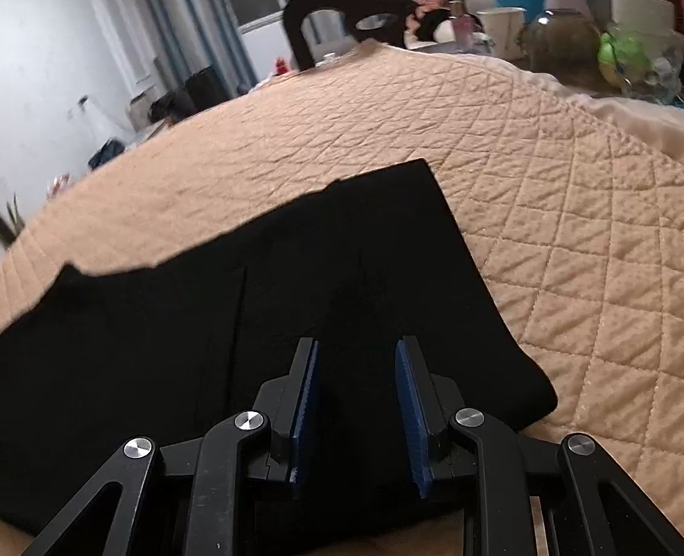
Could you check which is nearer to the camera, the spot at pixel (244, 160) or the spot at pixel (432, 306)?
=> The spot at pixel (432, 306)
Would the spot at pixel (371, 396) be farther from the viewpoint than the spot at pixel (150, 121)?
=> No
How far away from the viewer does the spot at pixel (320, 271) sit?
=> About 16.7cm
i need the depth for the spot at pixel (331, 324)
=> About 14.6cm
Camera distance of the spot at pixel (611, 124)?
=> About 19.1cm
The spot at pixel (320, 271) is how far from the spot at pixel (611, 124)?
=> About 22.2cm
